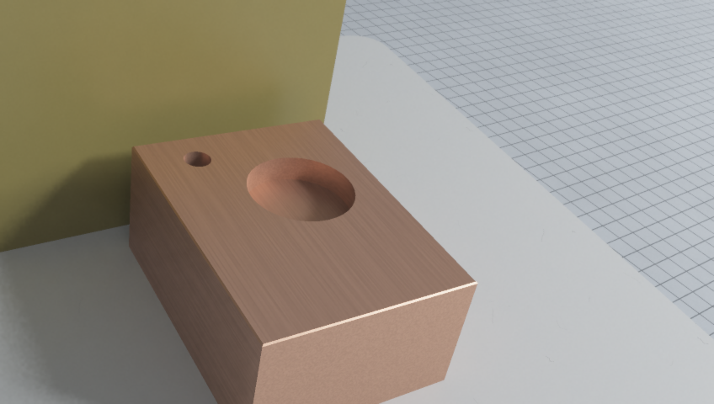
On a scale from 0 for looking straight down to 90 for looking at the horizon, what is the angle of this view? 56°.
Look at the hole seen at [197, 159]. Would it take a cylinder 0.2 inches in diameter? Yes.
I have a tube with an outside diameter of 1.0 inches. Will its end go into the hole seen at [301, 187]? Yes.
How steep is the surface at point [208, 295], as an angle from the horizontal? 90°.
